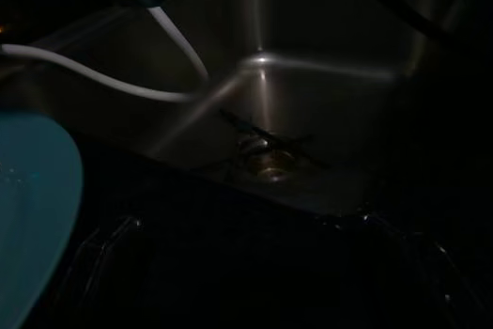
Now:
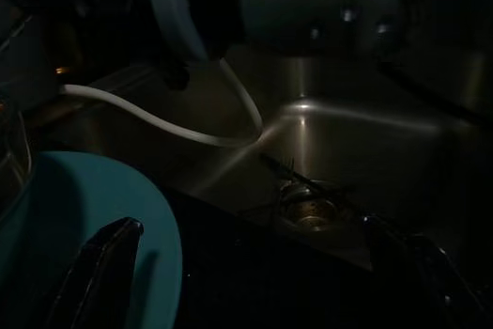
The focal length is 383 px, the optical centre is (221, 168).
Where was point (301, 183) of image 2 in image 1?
[260, 136]
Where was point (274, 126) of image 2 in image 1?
[233, 81]
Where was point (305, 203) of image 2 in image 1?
[264, 155]
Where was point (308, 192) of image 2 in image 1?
[266, 144]
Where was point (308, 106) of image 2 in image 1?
[267, 59]
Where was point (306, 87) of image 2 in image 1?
[263, 40]
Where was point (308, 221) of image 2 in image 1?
[269, 173]
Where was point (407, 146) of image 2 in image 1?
[362, 94]
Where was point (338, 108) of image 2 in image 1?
[296, 60]
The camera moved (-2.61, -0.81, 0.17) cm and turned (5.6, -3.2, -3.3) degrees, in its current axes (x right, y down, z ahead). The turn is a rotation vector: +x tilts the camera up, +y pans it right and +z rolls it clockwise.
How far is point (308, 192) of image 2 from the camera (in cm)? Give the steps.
Same point in image 1: (266, 144)
Lens distortion: small
Without the rotation = (266, 144) rotated by (-5.6, 3.2, 3.3) degrees = (288, 185)
Disparity in x = 288 - 308 = -20 px
Pixels from centre = 288 - 221 = 67 px
Depth = (focal length × move right - pixels from centre × move ahead) / disparity = (383 × (-2.61) - 67 × 0.17) / (-20) = (-999.63 - 11.39) / (-20) = -1011.02 / (-20) = 50.6 cm
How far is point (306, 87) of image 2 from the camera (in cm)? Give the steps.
Same point in image 1: (263, 40)
Lens distortion: small
Without the rotation = (263, 40) rotated by (-5.6, 3.2, 3.3) degrees = (290, 83)
Disparity in x = 290 - 306 = -16 px
Pixels from centre = 290 - 221 = 69 px
Depth = (focal length × move right - pixels from centre × move ahead) / disparity = (383 × (-2.61) - 69 × 0.17) / (-16) = (-999.63 - 11.73) / (-16) = -1011.36 / (-16) = 63.2 cm
